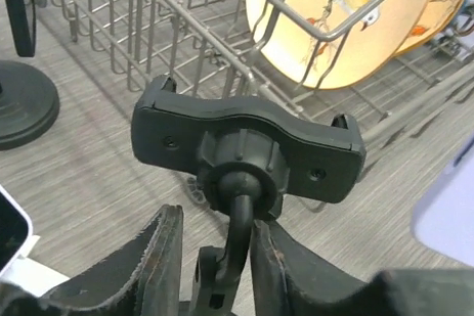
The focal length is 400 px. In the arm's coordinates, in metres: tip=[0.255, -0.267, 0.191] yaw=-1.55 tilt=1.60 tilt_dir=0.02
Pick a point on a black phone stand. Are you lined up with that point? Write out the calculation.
Black phone stand: at (245, 139)
Spot straight below the gripper: (215, 219)
Error right in the image ≈ 0.003 m
Error up in the image ≈ 0.005 m
Image right, in the arm's axes = (cos(yaw), sin(yaw)) = (cos(-1.55), sin(-1.55)) = (0.021, -1.000)
Image up, in the arm's axes = (-sin(yaw), cos(yaw)) = (1.000, 0.021)
Move = error right × image right + error up × image up = 0.003 × (0.021, -1.000) + 0.005 × (1.000, 0.021) = (0.005, -0.003) m
Target = tip + move = (0.255, -0.267) + (0.005, -0.003) = (0.260, -0.270) m
Distance to move = √(0.005² + (-0.003)²) = 0.006 m
Lined up (within 0.02 m)? 0.006 < 0.02, so yes
